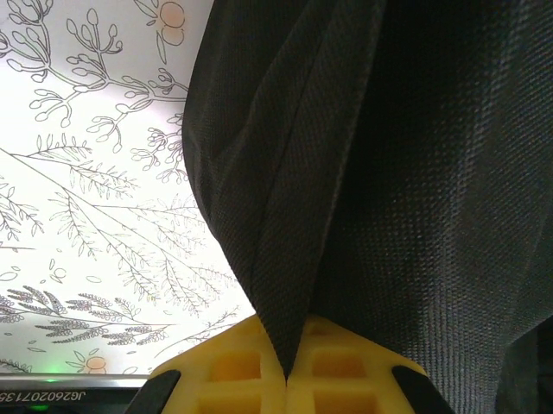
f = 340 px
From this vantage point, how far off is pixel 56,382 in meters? 0.208 meters
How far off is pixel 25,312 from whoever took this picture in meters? 0.183 meters
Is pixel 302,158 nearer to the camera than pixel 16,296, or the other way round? Pixel 302,158
